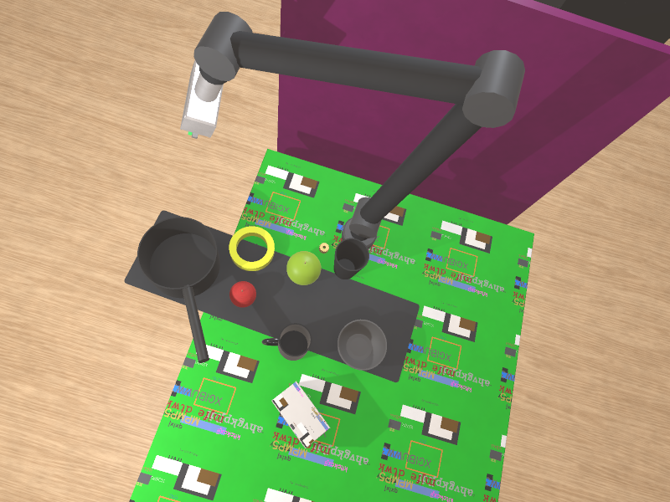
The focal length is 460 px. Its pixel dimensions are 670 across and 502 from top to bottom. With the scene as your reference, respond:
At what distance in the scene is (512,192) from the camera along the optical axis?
1.34 metres

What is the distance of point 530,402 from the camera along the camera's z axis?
1900 mm

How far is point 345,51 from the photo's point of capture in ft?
2.10

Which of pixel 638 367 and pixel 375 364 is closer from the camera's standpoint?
pixel 375 364

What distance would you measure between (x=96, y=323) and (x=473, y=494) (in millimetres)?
1458

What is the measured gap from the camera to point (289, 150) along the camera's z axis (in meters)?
1.46

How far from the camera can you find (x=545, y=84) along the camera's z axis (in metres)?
0.95

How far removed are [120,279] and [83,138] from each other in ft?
2.22

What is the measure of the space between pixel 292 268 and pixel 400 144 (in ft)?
1.57

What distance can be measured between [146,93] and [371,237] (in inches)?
62.26

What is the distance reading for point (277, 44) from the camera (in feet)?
2.16

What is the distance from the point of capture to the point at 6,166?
1.94m

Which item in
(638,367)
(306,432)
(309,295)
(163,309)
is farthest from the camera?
(638,367)

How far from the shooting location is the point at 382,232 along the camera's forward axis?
3.975ft

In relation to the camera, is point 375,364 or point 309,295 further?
point 309,295

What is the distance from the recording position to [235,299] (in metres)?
1.05

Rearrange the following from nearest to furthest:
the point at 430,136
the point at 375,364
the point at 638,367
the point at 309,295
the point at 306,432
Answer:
the point at 430,136, the point at 306,432, the point at 375,364, the point at 309,295, the point at 638,367

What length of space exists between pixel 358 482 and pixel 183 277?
0.61 m

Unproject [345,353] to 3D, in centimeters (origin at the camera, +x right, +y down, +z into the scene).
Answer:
(2.5, 24.0, 108.5)

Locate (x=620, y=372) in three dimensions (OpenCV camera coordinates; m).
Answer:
(1.227, 0.524, 1.993)

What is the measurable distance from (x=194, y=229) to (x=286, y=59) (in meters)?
0.57

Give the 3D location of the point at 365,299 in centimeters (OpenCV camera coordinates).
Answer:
(7.6, 12.1, 114.5)
